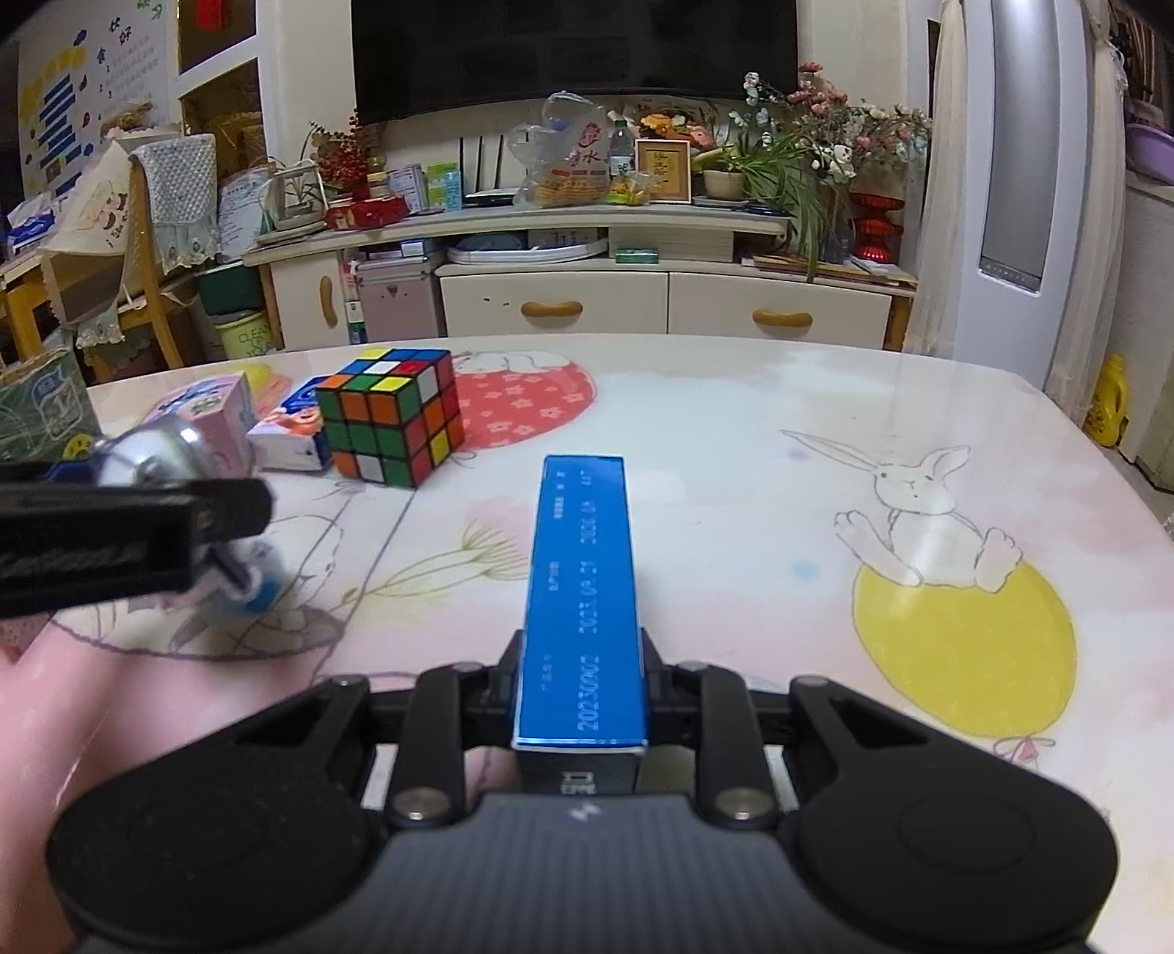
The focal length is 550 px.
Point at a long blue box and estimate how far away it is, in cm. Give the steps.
Pixel: (585, 585)
Opposite edges: (524, 626), (639, 623)
Size in pixels = sqrt((639 - 524)^2 + (626 - 623)^2) = 115 px
Actual size: about 2.3 cm
Distance = focal length * actual size / size in pixels = 550 * 2.3 / 115 = 11.0 cm
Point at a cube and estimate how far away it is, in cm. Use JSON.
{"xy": [391, 414], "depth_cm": 21.9}
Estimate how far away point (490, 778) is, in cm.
11.9
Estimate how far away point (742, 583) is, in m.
0.185
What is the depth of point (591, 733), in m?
0.087
